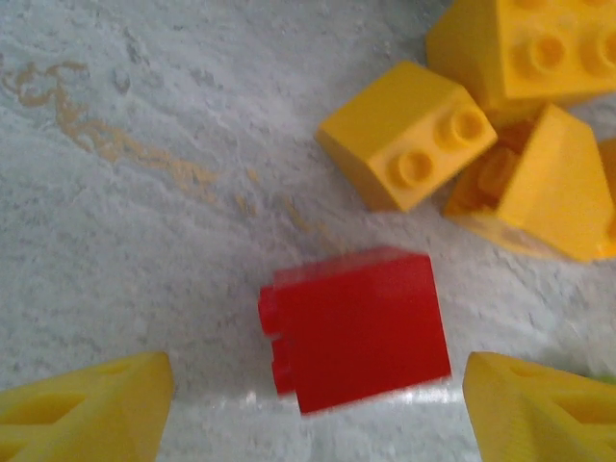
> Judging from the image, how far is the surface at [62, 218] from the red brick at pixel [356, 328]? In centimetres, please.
9.1
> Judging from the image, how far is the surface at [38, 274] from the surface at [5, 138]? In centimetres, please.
4.1
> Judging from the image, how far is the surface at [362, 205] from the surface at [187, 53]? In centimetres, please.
7.1
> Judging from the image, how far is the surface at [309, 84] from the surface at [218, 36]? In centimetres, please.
3.1
